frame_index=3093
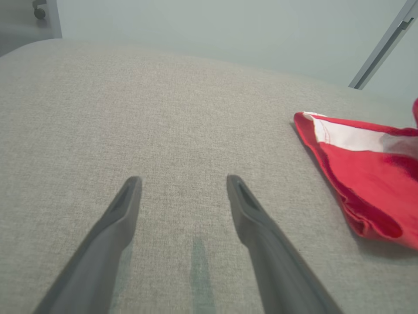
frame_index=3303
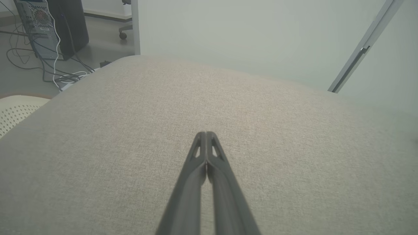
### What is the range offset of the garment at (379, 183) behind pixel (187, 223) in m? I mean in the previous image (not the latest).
0.055 metres

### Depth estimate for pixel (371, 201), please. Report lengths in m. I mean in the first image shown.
0.186 metres

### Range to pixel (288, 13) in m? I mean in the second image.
0.601 metres

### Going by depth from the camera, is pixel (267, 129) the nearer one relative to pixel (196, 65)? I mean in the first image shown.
Yes

